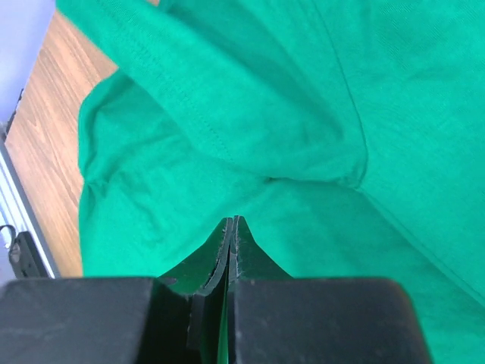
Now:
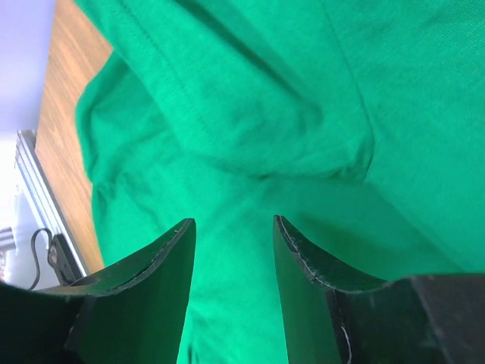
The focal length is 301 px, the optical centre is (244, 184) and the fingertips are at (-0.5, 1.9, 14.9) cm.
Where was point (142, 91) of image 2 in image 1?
[154, 98]
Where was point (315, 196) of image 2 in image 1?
[314, 199]
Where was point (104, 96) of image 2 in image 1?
[113, 98]
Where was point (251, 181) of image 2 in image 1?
[256, 184]
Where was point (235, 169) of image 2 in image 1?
[243, 172]
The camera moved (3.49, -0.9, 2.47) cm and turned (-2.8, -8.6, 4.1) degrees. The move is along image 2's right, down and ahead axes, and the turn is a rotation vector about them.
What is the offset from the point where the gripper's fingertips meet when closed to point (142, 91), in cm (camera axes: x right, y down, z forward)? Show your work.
In image 1: (154, 98)
Lens distortion: small
With the camera's turn undone = (154, 98) rotated by (2.8, 8.6, -4.1) degrees = (194, 90)
Shift in x = 194 - 142 = 52 px
Pixels from centre = 194 - 244 = -50 px
Depth = (focal length * move right - pixels from centre * move ahead) / shift = (301 * 3.49 - (-50) * 2.47) / 52 = (1050.49 - (-123.5)) / 52 = 1173.99 / 52 = 22.6 cm
Right of the camera = (x - centre x) * depth / focal length = (142 - 244) * 22.6 / 301 = -7.7 cm
Down from the camera = (y - centre y) * depth / focal length = (91 - 184) * 22.6 / 301 = -7.0 cm
From the fingertips = (right, down, depth) - fingertips = (-7.7, -7.0, 22.6) - (-0.5, 1.9, 14.9) = (-7.2, -8.9, 7.7) cm
Between the fingers? no
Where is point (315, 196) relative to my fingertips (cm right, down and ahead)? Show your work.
In image 1: (314, 199)
Lens distortion: small
With the camera's turn undone = (314, 199) rotated by (2.8, 8.6, -4.1) degrees = (364, 178)
Shift in x = 364 - 315 = 49 px
Pixels from centre = 364 - 244 = 120 px
Depth = (focal length * move right - pixels from centre * move ahead) / shift = (301 * 3.49 - 120 * 2.47) / 49 = (1050.49 - 296.4) / 49 = 754.09 / 49 = 15.4 cm
Right of the camera = (x - centre x) * depth / focal length = (315 - 244) * 15.4 / 301 = 3.6 cm
Down from the camera = (y - centre y) * depth / focal length = (196 - 184) * 15.4 / 301 = 0.6 cm
From the fingertips = (right, down, depth) - fingertips = (3.6, 0.6, 15.4) - (-0.5, 1.9, 14.9) = (4.1, -1.3, 0.5) cm
Between the fingers? maybe
